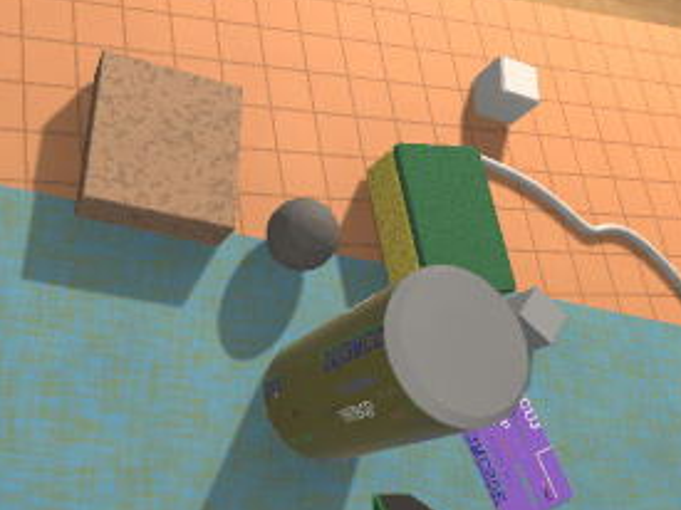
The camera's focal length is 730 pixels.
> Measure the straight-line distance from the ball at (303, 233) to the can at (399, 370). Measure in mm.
My estimate is 123 millimeters.
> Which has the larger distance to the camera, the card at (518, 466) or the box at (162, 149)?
I think the card.
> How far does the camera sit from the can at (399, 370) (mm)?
Its depth is about 279 millimeters.
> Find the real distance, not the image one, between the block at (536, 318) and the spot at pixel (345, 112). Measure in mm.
Approximately 170 millimeters.
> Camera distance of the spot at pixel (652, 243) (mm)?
Depth: 573 millimeters.
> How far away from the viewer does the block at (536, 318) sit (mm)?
Somewhere near 454 millimeters.
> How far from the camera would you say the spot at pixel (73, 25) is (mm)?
Approximately 404 millimeters.
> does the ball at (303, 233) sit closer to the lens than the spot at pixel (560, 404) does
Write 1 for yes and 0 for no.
1
